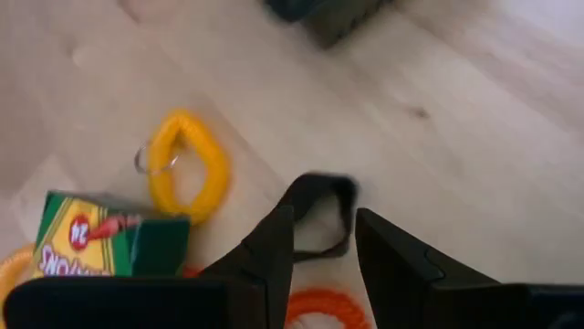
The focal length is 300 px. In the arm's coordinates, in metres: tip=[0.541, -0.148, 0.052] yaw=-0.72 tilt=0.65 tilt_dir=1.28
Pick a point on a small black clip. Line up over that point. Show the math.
Small black clip: at (318, 215)
Going straight down, the gripper lands at: (335, 222)
Offset right in the image ≈ -0.007 m
Offset up in the image ≈ 0.003 m
Image right, in the arm's axes = (cos(yaw), sin(yaw)) = (cos(-0.72), sin(-0.72)) = (0.752, -0.659)
Image up, in the arm's axes = (-sin(yaw), cos(yaw)) = (0.659, 0.752)
Move = offset right * image right + offset up * image up = -0.007 * (0.752, -0.659) + 0.003 * (0.659, 0.752) = (-0.003, 0.007) m
Goal = tip + move = (0.541, -0.148) + (-0.003, 0.007) = (0.538, -0.141) m
Length of the move = sqrt((-0.003)^2 + 0.007^2) = 0.008 m
Lined up already (within 0.02 m)? 0.008 < 0.02, so yes
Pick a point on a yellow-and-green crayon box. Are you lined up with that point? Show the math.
Yellow-and-green crayon box: at (110, 242)
Going straight down, the gripper lands at: (335, 222)
Offset right in the image ≈ -0.086 m
Offset up in the image ≈ -0.009 m
Image right, in the arm's axes = (cos(yaw), sin(yaw)) = (cos(-0.72), sin(-0.72)) = (0.752, -0.659)
Image up, in the arm's axes = (-sin(yaw), cos(yaw)) = (0.659, 0.752)
Move = offset right * image right + offset up * image up = -0.086 * (0.752, -0.659) + (-0.009) * (0.659, 0.752) = (-0.071, 0.050) m
Goal = tip + move = (0.541, -0.148) + (-0.071, 0.050) = (0.470, -0.098) m
Length of the move = sqrt((-0.071)^2 + 0.050^2) = 0.087 m
Lined up (within 0.02 m)? 0.087 >= 0.02, so no
